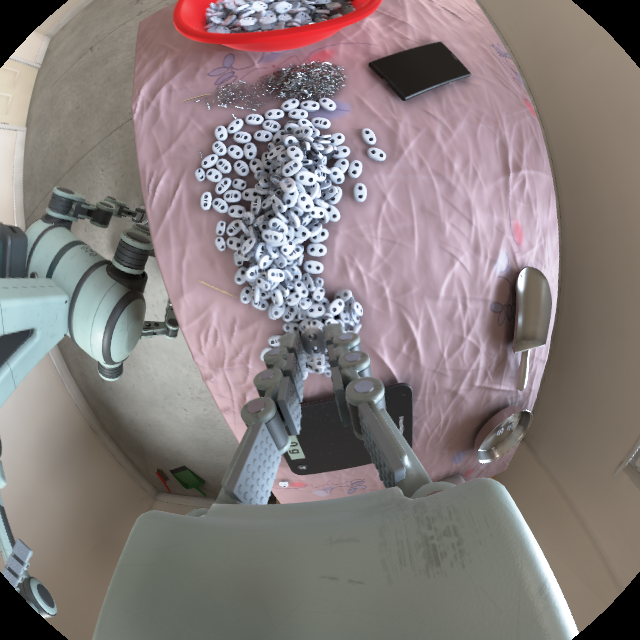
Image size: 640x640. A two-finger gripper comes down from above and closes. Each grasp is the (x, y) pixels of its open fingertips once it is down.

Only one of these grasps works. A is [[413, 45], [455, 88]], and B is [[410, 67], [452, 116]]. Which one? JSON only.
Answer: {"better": "A", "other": "finger_hits_object"}

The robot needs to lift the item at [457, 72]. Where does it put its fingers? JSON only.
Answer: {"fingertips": [[402, 47], [444, 92]]}

